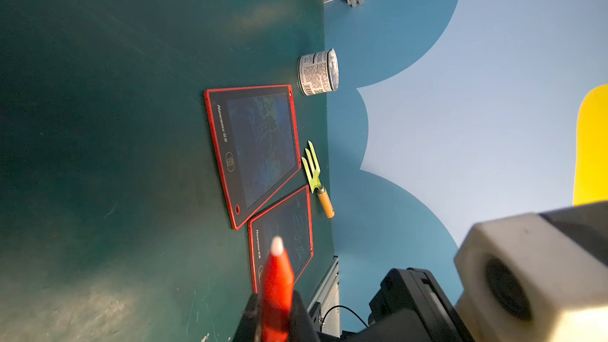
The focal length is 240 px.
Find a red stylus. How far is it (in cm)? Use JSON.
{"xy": [277, 276], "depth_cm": 8.2}
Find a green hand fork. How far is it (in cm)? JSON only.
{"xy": [312, 169], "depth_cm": 49.9}
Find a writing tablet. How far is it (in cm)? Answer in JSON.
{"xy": [251, 114], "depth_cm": 29.4}
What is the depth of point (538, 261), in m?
0.067
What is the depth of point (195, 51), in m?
0.215
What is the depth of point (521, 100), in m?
0.512
